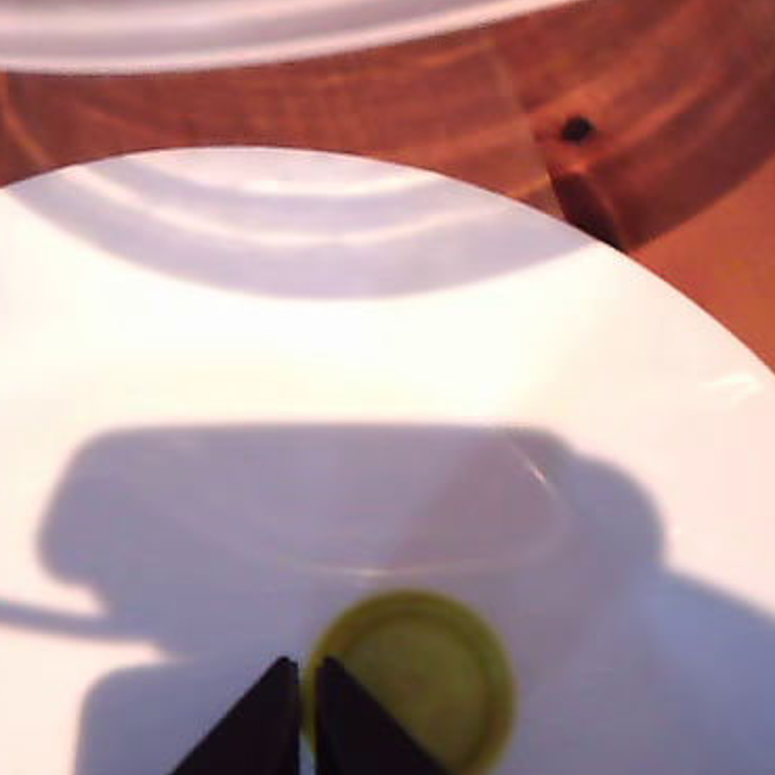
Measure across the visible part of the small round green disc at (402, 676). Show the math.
True size: about 3.1 cm
Edge pixels: (313, 650), (515, 709)
Size in pixels = sqrt((515 - 313)^2 + (709 - 650)^2) = 210 px
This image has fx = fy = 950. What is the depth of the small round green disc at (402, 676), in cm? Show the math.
Depth = focal length * true size / size in pixels = 950 * 3.1 / 210 = 14.0 cm
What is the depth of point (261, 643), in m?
0.148
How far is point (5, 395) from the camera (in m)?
0.160
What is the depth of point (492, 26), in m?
0.191
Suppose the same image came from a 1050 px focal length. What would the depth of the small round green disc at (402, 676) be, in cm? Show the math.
Depth = focal length * true size / size in pixels = 1050 * 3.1 / 210 = 15.5 cm
